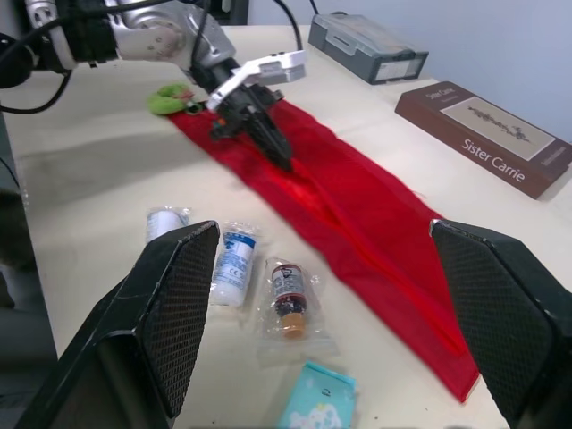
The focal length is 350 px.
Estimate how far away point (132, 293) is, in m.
0.06
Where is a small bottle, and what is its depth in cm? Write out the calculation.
Position in the image: (289, 295)
Opposite edges: (286, 265), (294, 338)
Size in the image = sqrt((294 - 286)**2 + (338 - 265)**2) = 73 px
Actual size ~ 6.4 cm
Distance = focal length * actual size / size in the image = 350 * 6.4 / 73 = 30.7 cm
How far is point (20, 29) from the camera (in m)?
0.29
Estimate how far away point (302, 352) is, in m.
0.28
